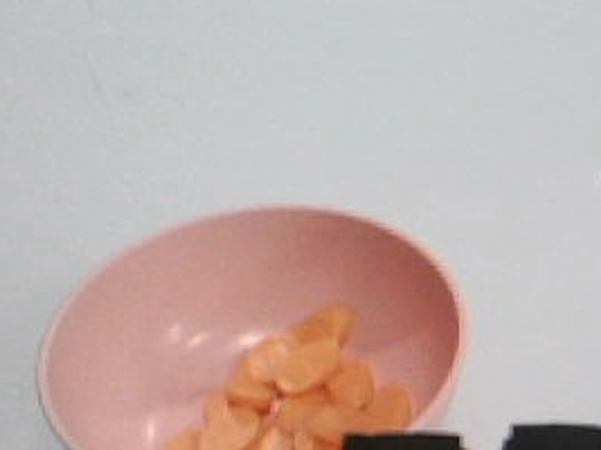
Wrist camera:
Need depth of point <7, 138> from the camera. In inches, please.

22.6

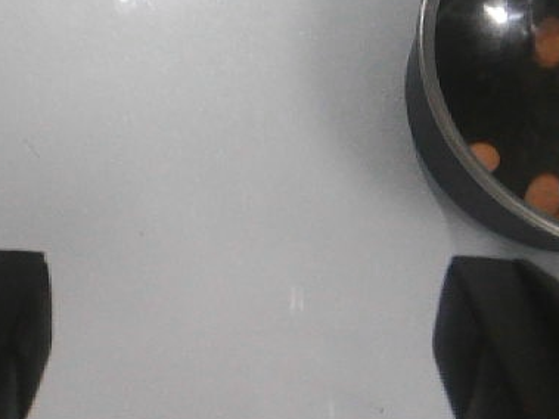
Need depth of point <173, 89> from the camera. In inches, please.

15.8

